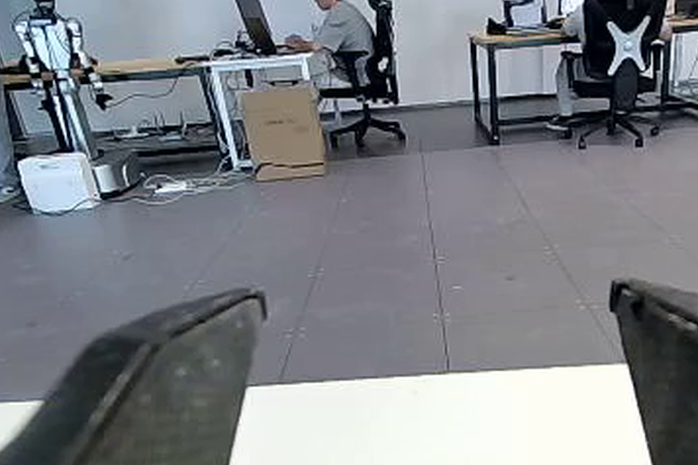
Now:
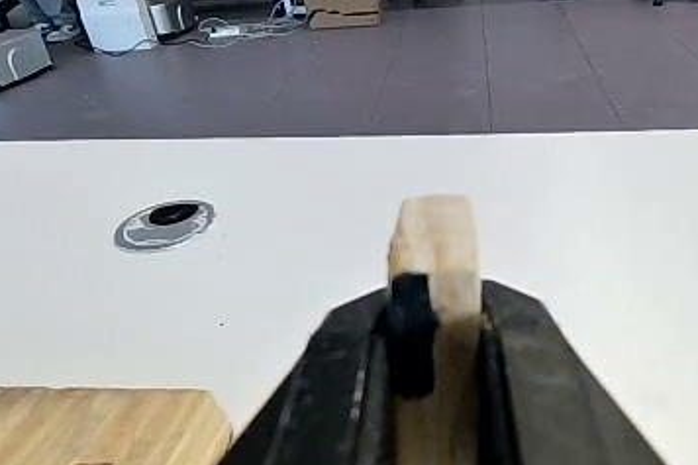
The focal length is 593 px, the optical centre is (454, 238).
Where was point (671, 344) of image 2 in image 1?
out of view
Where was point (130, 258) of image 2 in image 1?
out of view
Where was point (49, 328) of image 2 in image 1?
out of view
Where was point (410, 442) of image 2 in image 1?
out of view
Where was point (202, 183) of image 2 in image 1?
hidden
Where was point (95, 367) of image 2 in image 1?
out of view
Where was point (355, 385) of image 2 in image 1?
on the gripper
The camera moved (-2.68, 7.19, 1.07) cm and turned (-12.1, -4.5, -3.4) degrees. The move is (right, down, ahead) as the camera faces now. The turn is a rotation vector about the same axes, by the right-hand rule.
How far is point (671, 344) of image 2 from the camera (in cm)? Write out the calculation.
In image 1: out of view, so can't triangulate
Depth ~ 26.6 cm
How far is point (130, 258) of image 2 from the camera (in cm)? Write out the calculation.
In image 1: out of view, so can't triangulate
Depth ~ 35.6 cm
